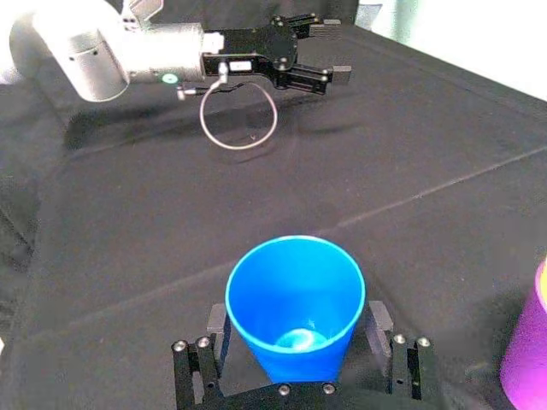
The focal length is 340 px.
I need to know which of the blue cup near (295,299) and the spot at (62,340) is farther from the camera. The spot at (62,340).
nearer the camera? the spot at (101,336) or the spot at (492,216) The spot at (101,336).
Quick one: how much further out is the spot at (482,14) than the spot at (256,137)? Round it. 0.33 m.
